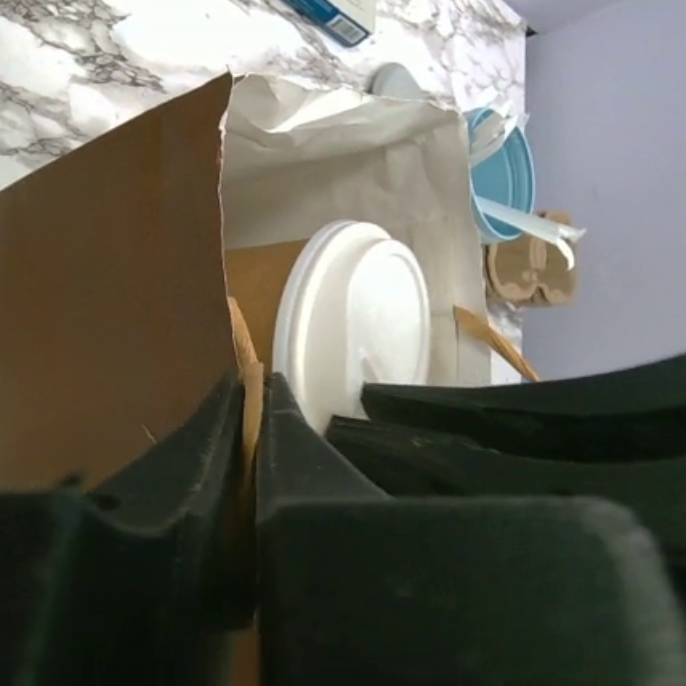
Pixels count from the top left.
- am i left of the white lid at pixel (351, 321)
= yes
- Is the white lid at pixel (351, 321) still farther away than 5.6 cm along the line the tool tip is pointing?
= no
